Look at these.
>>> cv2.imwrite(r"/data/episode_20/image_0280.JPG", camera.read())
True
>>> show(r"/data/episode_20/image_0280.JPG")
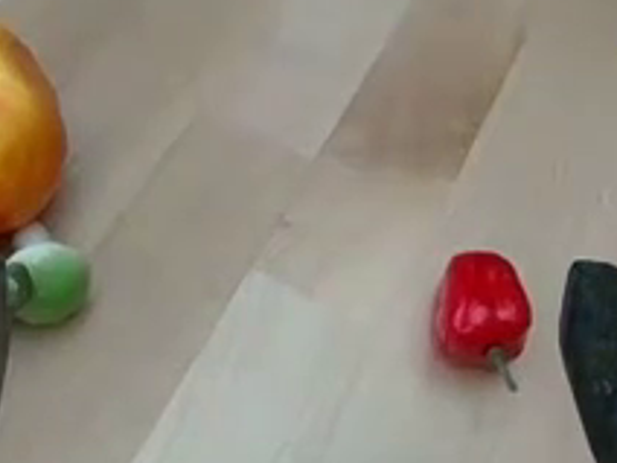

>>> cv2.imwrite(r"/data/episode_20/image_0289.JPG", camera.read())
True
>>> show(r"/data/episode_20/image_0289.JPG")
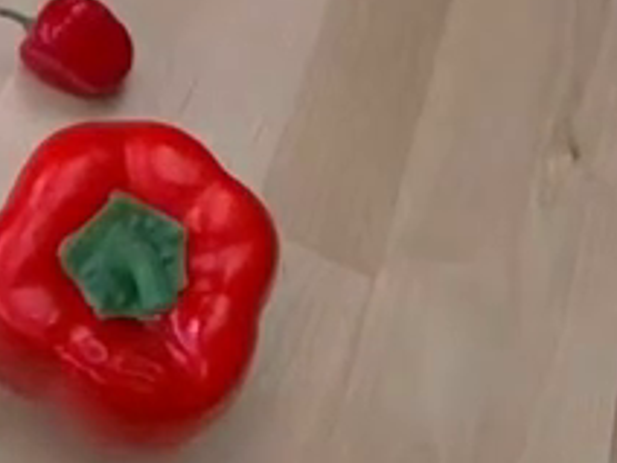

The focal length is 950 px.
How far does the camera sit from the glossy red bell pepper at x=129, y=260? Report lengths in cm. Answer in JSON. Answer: {"estimate_cm": 21.3}
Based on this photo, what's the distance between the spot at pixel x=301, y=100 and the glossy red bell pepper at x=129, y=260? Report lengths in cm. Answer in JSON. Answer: {"estimate_cm": 14.4}
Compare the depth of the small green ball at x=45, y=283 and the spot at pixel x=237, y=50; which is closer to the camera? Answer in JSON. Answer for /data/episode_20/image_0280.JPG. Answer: {"estimate": "small green ball at x=45, y=283"}
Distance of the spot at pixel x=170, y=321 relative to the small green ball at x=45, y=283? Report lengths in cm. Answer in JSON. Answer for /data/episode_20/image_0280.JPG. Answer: {"estimate_cm": 4.4}
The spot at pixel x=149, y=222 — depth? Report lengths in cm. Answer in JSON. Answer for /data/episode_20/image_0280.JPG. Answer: {"estimate_cm": 32.3}
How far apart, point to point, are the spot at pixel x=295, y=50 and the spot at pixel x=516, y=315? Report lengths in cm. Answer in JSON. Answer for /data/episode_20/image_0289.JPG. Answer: {"estimate_cm": 12.3}
